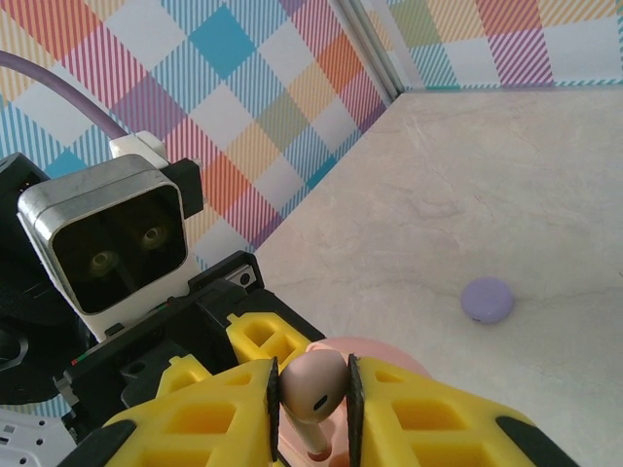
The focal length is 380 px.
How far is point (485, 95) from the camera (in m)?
0.63
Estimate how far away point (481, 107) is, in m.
0.62
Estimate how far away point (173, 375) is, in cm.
12.9
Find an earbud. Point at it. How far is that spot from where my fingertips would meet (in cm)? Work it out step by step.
Where the fingertips would meet: at (313, 379), depth ≈ 9.3 cm
Earbud: at (314, 379), depth ≈ 8.1 cm
Forward = object depth - fingertip depth = 8.1 - 9.3 = -1.2 cm
Right of the fingertips ≈ 0.0 cm
Down from the fingertips ≈ -0.4 cm
Distance = sqrt(forward^2 + right^2 + down^2) = sqrt((-1.2)^2 + 0.0^2 + (-0.4)^2) = 1.3 cm
